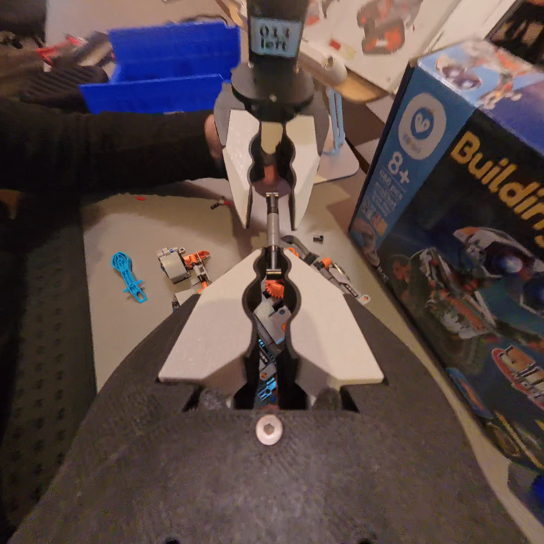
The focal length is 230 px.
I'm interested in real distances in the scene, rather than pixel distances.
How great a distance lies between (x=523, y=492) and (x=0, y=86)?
3246 mm

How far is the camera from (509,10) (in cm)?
18.3

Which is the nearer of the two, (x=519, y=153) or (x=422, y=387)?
(x=422, y=387)

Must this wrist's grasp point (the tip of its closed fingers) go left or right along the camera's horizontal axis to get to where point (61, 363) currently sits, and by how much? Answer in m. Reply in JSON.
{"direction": "left", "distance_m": 0.259}

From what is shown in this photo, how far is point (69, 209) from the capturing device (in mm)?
392

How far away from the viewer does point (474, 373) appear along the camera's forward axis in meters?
0.231

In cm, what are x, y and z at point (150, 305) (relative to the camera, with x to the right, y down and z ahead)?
(-17.5, 4.8, 33.0)

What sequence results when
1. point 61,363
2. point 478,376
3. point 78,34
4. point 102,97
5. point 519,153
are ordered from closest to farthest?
point 519,153 < point 478,376 < point 61,363 < point 102,97 < point 78,34

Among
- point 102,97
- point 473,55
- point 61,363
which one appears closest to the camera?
point 473,55

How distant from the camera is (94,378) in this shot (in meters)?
0.290

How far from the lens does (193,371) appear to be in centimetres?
6.5

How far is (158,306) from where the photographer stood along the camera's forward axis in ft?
1.078

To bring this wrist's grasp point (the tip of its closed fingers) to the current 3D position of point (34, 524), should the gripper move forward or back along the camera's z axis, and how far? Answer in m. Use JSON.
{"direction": "back", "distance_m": 0.112}

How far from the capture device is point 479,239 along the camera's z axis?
17.2cm

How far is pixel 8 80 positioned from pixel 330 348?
3.083 meters

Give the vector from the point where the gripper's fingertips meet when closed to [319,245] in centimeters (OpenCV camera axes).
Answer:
(7.4, -2.7, 20.9)

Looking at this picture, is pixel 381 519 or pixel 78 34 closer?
pixel 381 519

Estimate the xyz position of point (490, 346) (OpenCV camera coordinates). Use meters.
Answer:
(0.191, 0.065, 0.200)

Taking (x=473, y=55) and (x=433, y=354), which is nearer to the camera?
(x=473, y=55)

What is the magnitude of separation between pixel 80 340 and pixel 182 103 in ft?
1.422

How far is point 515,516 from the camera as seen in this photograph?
223 millimetres

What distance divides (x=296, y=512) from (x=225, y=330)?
48mm

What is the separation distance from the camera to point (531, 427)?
19.4cm

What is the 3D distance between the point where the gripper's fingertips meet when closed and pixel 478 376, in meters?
0.249

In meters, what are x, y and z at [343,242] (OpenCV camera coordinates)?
(0.114, -0.047, 0.362)

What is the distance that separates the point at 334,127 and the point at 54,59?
82.6 cm

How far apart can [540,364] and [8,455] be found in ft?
1.638
